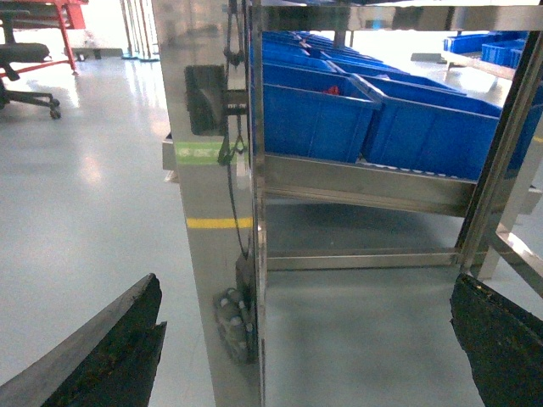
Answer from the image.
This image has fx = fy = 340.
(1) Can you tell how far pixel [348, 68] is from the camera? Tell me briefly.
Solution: Looks like 145.1 cm.
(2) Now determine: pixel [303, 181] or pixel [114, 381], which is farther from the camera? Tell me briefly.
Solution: Pixel [303, 181], by depth.
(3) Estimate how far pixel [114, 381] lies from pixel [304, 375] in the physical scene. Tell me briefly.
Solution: ~68.1 cm
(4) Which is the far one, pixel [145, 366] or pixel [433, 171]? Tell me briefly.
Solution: pixel [433, 171]
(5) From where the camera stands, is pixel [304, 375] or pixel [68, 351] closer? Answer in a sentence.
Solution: Pixel [68, 351] is in front.
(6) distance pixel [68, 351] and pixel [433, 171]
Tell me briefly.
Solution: 98.4 cm or so.
